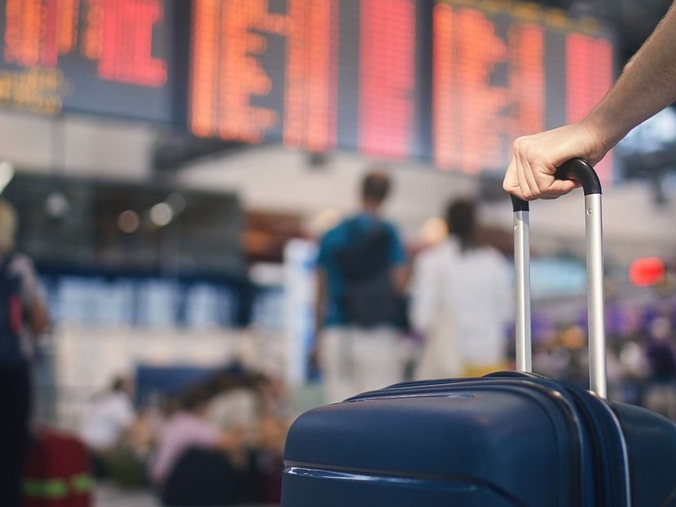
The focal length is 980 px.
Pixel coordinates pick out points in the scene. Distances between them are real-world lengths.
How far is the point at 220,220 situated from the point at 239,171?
81cm

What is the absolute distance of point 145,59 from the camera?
460 cm

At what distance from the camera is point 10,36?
4.32m

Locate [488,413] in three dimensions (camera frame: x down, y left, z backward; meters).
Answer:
(0.17, -0.16, -1.03)

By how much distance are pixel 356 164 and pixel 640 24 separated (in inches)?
197

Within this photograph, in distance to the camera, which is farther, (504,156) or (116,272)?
(116,272)

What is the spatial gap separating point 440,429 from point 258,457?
19.1 ft

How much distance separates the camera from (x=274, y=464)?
669 centimetres

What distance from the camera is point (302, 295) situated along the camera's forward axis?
12.0 meters

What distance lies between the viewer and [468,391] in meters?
1.13

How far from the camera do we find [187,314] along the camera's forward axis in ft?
48.1

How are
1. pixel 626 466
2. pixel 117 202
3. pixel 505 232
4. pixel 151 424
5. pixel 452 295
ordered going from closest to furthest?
1. pixel 626 466
2. pixel 452 295
3. pixel 151 424
4. pixel 117 202
5. pixel 505 232

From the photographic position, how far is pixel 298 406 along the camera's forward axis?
791cm

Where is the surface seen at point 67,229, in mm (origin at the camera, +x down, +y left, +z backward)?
(-327, 3682, -13479)

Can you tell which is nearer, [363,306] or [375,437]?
[375,437]

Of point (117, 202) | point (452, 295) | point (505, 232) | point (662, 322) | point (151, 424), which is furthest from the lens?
point (505, 232)

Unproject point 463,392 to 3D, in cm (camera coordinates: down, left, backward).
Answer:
(16, -15, -113)

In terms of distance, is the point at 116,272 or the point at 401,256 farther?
the point at 116,272

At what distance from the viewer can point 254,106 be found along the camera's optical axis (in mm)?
4830

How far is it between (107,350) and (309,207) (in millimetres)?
5191

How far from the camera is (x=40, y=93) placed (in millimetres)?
4335

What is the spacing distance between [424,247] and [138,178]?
4305 mm

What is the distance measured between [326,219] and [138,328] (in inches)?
147
